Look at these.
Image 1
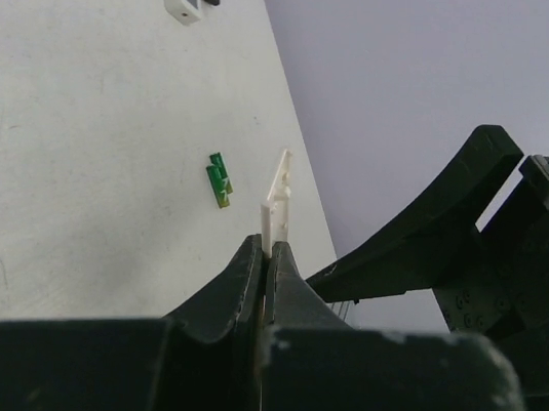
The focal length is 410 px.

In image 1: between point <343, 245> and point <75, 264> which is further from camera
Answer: I think point <343, 245>.
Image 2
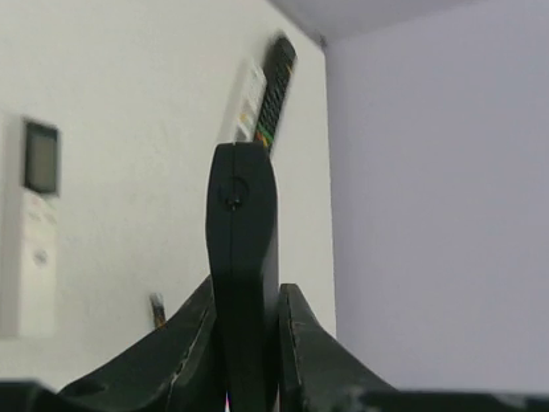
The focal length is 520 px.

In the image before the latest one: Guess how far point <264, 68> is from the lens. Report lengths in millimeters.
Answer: Roughly 593 mm from the viewpoint.
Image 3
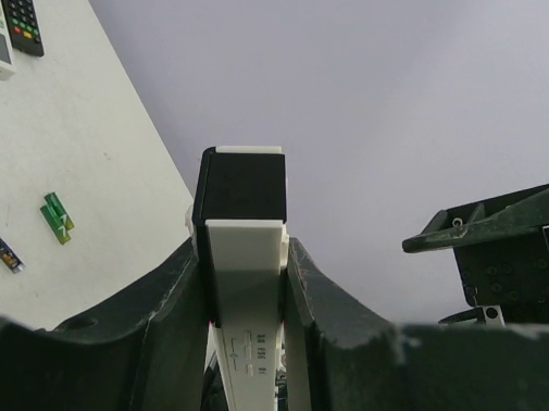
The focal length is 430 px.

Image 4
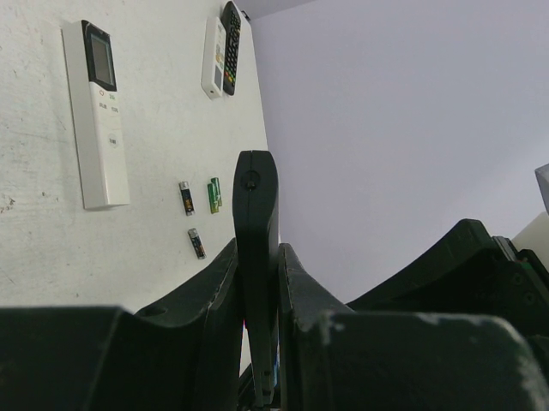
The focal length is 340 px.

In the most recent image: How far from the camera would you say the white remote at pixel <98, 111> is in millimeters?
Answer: 267 mm.
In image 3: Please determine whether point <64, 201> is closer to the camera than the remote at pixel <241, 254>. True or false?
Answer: False
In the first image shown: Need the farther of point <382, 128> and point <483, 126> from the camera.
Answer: That's point <382, 128>.
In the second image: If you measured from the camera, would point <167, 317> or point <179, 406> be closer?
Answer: That would be point <179, 406>.
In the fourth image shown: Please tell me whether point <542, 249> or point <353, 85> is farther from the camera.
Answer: My answer is point <353, 85>.
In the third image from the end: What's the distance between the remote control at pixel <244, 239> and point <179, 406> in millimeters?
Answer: Close to 35 mm.
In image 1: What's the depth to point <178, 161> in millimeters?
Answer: Close to 351 mm.
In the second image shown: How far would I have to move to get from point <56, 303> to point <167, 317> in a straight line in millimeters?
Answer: My estimate is 125 mm.
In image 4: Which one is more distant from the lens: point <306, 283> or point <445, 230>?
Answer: Farther: point <445, 230>
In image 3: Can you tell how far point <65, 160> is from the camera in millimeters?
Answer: I'd say 485 mm.
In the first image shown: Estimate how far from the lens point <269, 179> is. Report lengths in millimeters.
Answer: Its depth is about 533 mm.
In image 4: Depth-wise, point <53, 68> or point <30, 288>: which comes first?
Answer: That would be point <30, 288>.
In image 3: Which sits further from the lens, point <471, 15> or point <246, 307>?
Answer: That's point <471, 15>.
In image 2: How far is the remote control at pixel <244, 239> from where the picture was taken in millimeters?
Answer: Estimated at 96 mm.
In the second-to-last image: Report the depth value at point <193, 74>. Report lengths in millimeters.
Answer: 732 mm, roughly.
